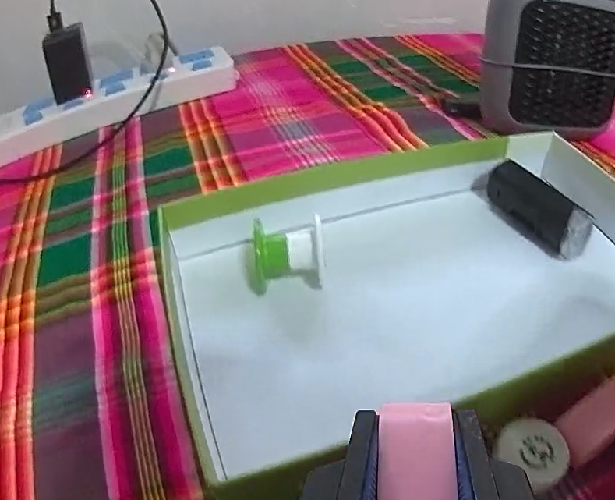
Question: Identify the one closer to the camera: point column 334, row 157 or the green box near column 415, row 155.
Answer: the green box near column 415, row 155

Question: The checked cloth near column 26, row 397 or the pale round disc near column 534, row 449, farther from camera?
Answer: the checked cloth

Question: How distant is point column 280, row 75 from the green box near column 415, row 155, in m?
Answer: about 0.246 metres

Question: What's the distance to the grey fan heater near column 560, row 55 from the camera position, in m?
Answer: about 0.285 metres

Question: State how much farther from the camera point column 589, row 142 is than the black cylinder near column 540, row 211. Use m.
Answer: about 0.106 metres

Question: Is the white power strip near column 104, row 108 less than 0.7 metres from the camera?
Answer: yep

